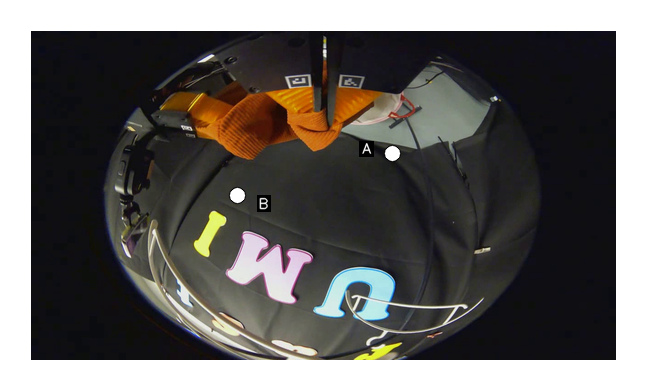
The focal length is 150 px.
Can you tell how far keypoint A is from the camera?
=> 899 mm
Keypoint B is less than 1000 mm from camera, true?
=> yes
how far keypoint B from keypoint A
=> 1020 mm
